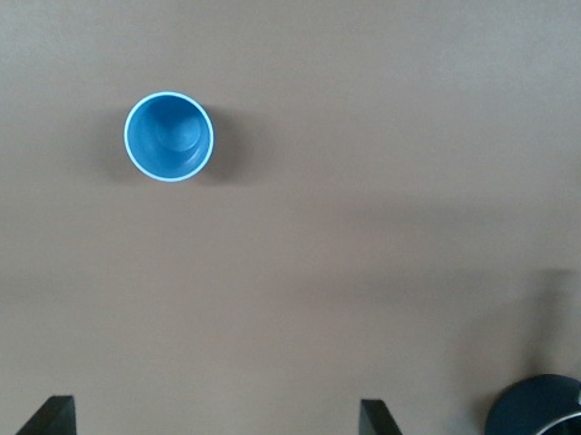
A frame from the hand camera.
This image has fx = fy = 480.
Right or left: which way to slide the gripper toward the blue cup located at (x=168, y=136)? Reply in plain English.
From what I can see, left.
By how much should the gripper move forward to bring its tips level with the blue cup located at (x=168, y=136) in millimetres? No need to be exact. Reply in plain English.
Estimated 381 mm.
